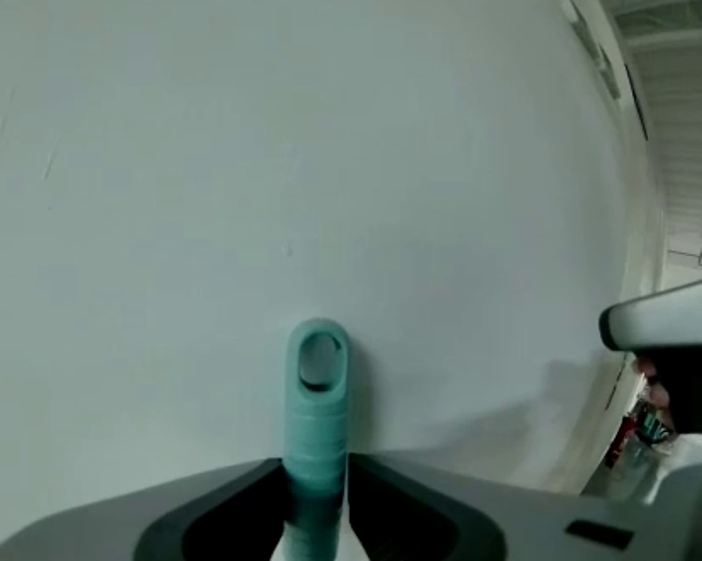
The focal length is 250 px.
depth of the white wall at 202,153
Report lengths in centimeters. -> 6.6 centimeters
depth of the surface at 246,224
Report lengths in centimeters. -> 7.3 centimeters
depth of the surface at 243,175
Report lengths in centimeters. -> 7.2 centimeters
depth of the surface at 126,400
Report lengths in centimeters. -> 5.5 centimeters
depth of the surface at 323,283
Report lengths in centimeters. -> 8.6 centimeters
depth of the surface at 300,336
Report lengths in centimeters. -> 8.7 centimeters
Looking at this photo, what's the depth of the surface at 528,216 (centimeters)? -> 14.0 centimeters
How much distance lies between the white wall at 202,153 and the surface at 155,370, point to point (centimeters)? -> 6.6 centimeters
